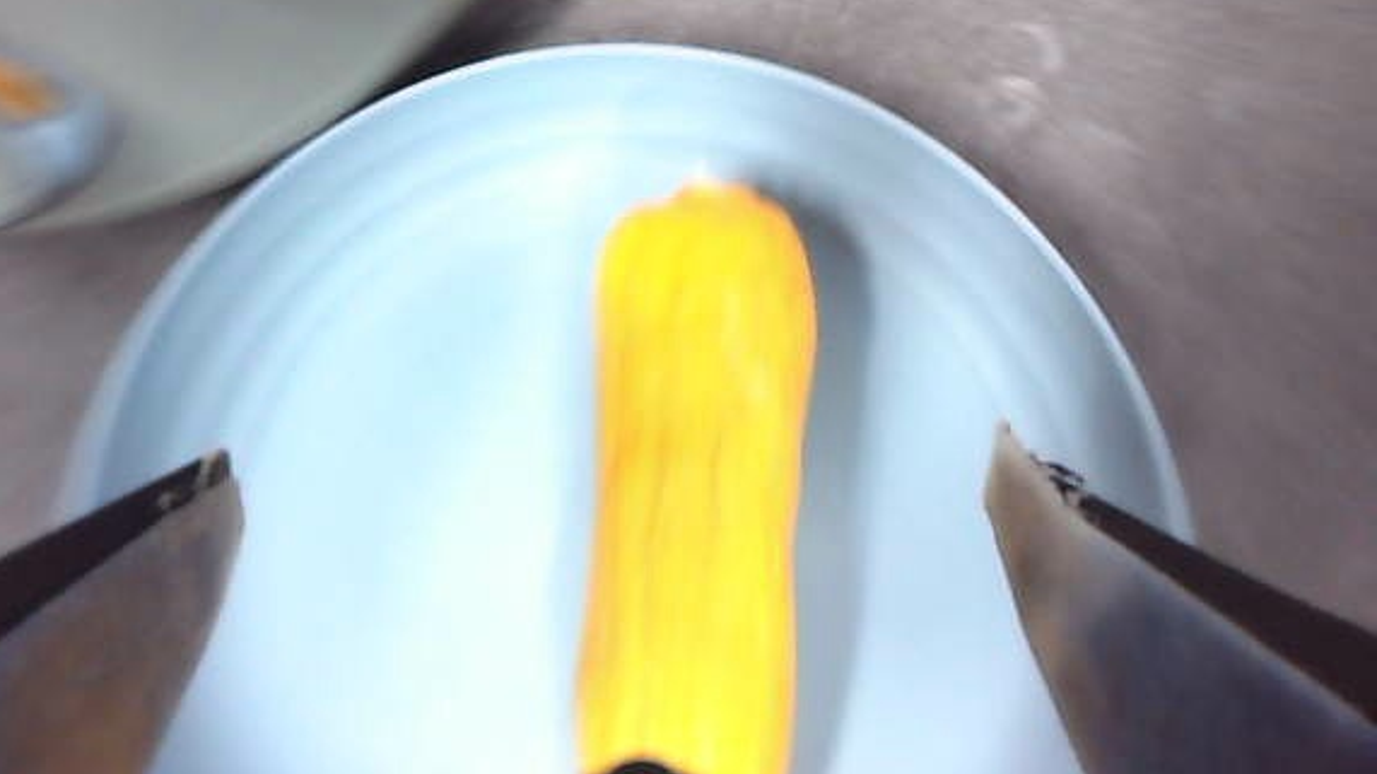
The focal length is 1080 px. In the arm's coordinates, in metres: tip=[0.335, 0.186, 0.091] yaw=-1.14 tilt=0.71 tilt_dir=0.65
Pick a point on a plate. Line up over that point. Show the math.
Plate: at (372, 329)
Going straight down, the gripper lands at: (673, 519)
Error right in the picture ≈ -0.069 m
Error up in the picture ≈ 0.042 m
Picture right, in the arm's axes = (cos(yaw), sin(yaw)) = (cos(-1.14), sin(-1.14)) = (0.418, -0.909)
Picture up, in the arm's axes = (-sin(yaw), cos(yaw)) = (0.909, 0.418)
Move = error right × picture right + error up × picture up = -0.069 × (0.418, -0.909) + 0.042 × (0.909, 0.418) = (0.009, 0.080) m
New position = tip + move = (0.335, 0.186) + (0.009, 0.080) = (0.344, 0.266) m
Length of the move = √(0.009² + 0.080²) = 0.081 m
Lined up before moving (within 0.02 m)? 0.081 ≥ 0.02, so no
